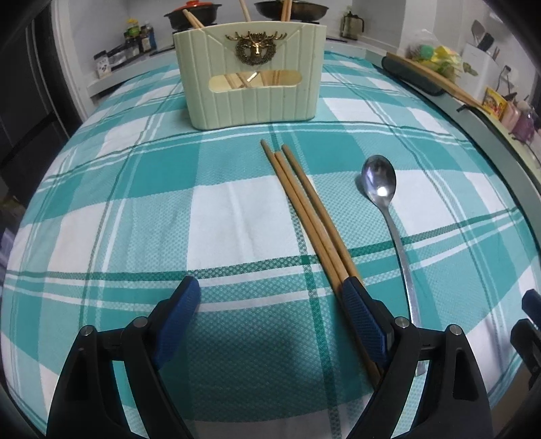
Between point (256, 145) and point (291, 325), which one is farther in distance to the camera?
point (256, 145)

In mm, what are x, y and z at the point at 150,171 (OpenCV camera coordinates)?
(-120, -53, 183)

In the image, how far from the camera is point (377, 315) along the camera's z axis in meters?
0.074

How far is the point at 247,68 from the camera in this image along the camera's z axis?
0.164 meters

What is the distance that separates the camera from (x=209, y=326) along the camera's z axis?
10.7 cm

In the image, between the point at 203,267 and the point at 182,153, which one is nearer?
the point at 203,267

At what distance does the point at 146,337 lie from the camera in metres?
0.063

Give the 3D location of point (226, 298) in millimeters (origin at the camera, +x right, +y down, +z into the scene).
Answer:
(-26, 45, 118)

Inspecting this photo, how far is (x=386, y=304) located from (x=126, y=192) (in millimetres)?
235

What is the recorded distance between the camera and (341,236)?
0.141m

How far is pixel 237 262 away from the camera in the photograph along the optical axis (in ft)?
0.428

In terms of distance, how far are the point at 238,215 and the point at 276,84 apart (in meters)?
0.152

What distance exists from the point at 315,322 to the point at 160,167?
19.2 cm

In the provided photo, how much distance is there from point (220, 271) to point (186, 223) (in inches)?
1.90

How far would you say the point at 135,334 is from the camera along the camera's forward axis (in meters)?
0.061

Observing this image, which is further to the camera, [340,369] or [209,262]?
[209,262]

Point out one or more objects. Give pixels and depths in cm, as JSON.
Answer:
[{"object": "steel spoon", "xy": [380, 184], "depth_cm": 15.1}, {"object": "checked cloth", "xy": [135, 203], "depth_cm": 16.0}, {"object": "cream utensil holder", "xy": [252, 76], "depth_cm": 17.6}]

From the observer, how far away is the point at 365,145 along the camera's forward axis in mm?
205
